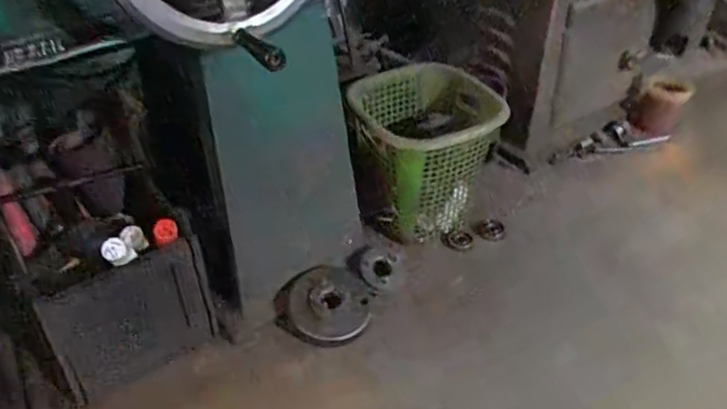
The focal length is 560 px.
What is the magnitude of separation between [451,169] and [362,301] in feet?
0.941

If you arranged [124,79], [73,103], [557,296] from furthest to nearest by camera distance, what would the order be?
[557,296] > [73,103] > [124,79]

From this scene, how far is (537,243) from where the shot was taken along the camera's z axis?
1.093m

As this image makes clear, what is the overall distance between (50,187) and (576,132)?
117.4 centimetres

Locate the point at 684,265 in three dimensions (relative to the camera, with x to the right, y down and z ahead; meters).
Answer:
(0.606, 0.115, 1.058)

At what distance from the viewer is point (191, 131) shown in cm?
80.7

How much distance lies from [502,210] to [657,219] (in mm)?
289

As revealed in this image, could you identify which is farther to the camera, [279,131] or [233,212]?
[233,212]

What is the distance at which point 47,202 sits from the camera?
959 mm

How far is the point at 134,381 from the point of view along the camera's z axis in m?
0.944

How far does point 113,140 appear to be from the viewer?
865mm

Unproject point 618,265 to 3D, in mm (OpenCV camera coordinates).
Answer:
(491, 117, 1076)

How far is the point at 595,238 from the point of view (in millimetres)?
1082

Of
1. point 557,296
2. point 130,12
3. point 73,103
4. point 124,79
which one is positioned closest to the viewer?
point 130,12

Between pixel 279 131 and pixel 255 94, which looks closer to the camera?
pixel 255 94

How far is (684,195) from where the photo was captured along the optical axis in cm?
119.7

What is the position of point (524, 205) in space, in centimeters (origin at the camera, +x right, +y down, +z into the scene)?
(32.1, 0.3, 111.2)

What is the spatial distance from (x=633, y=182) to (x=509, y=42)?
1.781 ft

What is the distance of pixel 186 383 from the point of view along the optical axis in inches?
37.12

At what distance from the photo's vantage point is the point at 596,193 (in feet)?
3.541

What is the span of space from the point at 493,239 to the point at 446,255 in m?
0.106

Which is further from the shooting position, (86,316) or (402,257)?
(402,257)

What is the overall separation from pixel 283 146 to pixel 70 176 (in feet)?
1.183
